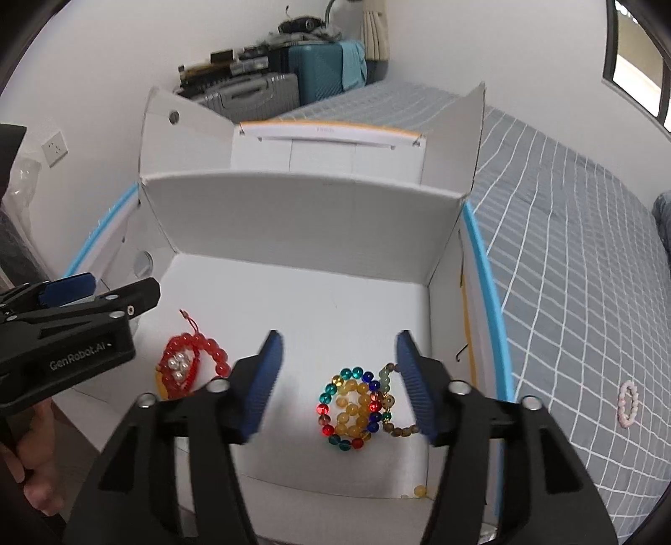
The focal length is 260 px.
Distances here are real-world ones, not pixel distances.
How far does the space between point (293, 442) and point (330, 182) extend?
216mm

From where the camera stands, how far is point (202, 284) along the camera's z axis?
271mm

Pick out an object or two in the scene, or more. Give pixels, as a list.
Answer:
- pale pink bead ring [628,405]
- white grid [566,252]

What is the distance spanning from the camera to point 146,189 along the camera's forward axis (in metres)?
0.216

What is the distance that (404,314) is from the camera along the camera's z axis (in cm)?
25.6

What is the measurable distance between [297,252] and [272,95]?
74.5 centimetres

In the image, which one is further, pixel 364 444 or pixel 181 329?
pixel 181 329

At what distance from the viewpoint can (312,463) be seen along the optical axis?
0.165 metres

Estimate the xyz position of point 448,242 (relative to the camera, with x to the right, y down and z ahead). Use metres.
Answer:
(0.096, -0.027, 0.221)

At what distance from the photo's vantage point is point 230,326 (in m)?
0.240

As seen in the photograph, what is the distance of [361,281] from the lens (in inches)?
11.05

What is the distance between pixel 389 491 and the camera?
0.489 ft

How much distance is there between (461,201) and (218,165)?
381mm

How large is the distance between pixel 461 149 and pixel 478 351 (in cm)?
18.5

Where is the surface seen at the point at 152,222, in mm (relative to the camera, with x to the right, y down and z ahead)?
(-227, -60, 242)

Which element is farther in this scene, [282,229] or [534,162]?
[534,162]

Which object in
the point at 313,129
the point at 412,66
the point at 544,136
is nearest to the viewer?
the point at 313,129

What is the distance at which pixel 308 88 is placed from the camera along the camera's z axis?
782mm
